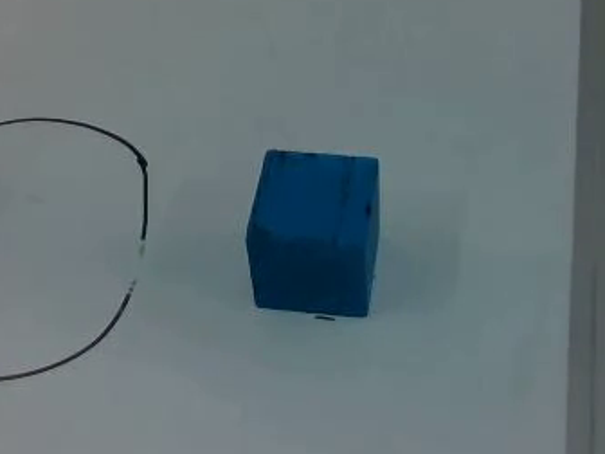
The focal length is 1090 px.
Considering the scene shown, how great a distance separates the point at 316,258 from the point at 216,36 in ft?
0.68

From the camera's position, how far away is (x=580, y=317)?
0.46 m

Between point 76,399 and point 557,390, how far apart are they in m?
0.20

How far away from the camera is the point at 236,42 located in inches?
23.63

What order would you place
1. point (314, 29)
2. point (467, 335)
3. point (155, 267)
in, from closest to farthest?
point (467, 335) < point (155, 267) < point (314, 29)

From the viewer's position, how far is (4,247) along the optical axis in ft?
1.67

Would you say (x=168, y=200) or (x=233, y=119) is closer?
(x=168, y=200)

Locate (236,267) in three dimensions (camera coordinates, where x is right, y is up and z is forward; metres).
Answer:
(-0.030, -0.018, 0.493)

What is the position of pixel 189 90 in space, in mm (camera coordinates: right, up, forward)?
(-58, 71, 575)

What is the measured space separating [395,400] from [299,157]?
110 mm

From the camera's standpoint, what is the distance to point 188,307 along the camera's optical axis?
47.9 centimetres

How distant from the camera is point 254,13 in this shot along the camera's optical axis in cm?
61.6

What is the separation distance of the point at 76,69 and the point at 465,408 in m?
0.29

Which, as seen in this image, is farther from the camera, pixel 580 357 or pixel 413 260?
pixel 413 260

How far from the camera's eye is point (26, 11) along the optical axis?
628 millimetres

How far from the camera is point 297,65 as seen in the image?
23.02 inches

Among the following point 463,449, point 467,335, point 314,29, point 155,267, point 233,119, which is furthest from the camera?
point 314,29

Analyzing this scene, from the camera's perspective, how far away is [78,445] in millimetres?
435

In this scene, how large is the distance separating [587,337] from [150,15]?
309 millimetres

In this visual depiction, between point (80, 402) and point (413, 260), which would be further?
point (413, 260)

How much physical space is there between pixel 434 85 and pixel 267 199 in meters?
0.16

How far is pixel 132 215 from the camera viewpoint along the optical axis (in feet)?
1.70

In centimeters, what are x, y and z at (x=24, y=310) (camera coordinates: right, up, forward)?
(-12.1, -3.7, 48.3)
